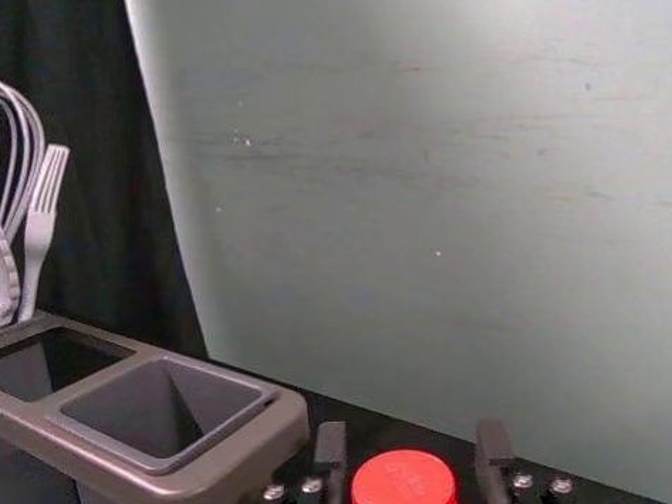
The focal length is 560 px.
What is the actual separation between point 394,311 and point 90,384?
2.041ft

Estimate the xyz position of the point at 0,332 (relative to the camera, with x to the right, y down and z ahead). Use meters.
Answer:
(-0.155, 0.037, 0.269)

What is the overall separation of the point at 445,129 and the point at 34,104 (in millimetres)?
618

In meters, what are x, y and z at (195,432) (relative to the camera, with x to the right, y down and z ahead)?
(-0.057, 0.074, 0.234)

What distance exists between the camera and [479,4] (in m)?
0.611

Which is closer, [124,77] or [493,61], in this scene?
[493,61]

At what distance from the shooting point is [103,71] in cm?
87.6

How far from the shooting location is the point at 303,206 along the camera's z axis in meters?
0.852

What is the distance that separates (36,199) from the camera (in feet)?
0.853

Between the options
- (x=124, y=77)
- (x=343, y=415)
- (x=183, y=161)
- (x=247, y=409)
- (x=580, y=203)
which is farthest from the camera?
(x=183, y=161)

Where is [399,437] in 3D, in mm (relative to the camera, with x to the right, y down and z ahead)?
(51, 146, 440)

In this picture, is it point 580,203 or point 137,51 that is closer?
point 580,203

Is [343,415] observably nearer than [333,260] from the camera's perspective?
Yes

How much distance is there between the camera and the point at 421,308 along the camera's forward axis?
78.2 centimetres

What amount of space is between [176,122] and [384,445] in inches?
28.06

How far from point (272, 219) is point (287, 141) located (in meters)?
0.134

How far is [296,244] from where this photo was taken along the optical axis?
885mm

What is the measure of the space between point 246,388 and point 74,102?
819mm

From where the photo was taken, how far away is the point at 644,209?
57.5cm

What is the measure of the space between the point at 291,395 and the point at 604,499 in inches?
10.54

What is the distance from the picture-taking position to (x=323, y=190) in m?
0.821

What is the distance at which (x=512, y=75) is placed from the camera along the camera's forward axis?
2.016 ft

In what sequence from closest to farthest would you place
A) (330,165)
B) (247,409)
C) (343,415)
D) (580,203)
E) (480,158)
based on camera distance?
1. (247,409)
2. (343,415)
3. (580,203)
4. (480,158)
5. (330,165)
